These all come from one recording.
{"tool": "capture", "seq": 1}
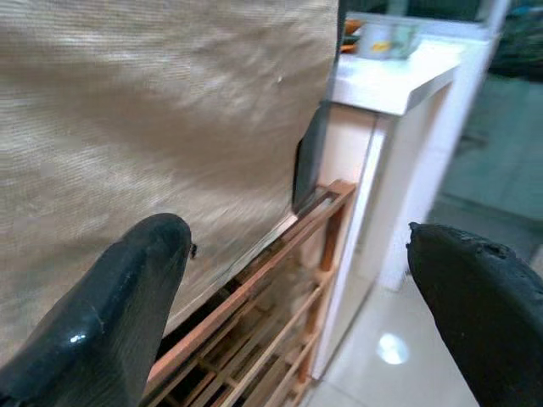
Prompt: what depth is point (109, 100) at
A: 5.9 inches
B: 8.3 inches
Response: A

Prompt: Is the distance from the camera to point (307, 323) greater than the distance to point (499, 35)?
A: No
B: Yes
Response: A

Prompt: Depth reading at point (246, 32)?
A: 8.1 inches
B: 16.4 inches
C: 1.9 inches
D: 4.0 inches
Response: A

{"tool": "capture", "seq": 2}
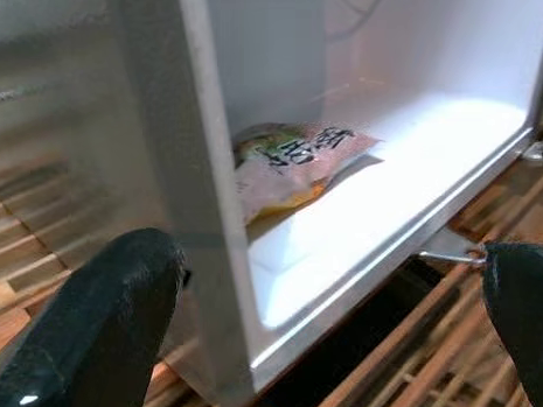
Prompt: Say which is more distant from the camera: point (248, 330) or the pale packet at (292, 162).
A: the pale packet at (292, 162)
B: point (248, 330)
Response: A

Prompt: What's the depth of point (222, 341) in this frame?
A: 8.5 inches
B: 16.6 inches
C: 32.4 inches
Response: A

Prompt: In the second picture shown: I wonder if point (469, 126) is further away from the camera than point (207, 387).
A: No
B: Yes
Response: B

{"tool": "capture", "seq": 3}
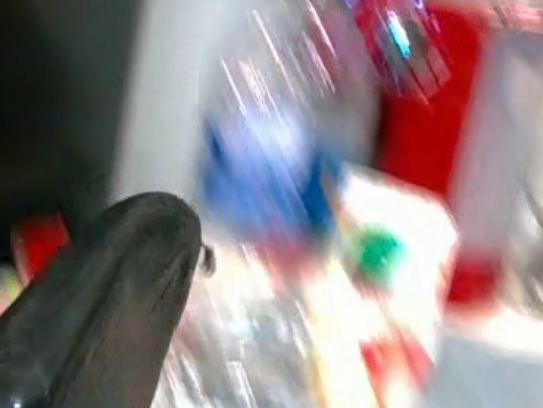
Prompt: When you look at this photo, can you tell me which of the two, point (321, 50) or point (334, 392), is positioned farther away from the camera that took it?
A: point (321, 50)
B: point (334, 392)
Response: B

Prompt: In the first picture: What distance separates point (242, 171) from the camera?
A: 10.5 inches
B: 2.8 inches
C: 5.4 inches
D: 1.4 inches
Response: A

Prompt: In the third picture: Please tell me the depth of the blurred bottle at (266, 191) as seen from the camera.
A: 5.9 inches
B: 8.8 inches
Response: B

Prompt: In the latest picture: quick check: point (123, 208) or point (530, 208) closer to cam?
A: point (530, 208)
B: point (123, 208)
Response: B

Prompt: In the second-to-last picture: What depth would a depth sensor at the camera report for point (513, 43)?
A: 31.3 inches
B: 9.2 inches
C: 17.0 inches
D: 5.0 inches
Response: C

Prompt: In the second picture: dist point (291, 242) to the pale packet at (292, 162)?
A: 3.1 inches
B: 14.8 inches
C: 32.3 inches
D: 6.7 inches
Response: A

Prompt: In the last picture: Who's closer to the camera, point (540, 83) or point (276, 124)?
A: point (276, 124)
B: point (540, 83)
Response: A

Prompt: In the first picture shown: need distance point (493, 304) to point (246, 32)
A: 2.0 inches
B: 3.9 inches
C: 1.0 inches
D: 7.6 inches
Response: D

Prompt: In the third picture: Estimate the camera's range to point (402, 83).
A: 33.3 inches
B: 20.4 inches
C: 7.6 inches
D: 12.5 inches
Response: B

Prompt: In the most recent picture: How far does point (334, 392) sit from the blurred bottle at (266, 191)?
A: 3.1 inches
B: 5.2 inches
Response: B

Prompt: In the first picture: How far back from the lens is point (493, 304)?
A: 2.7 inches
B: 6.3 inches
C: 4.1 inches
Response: A

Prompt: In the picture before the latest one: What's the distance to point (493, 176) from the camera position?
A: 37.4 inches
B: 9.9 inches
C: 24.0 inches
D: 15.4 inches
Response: D

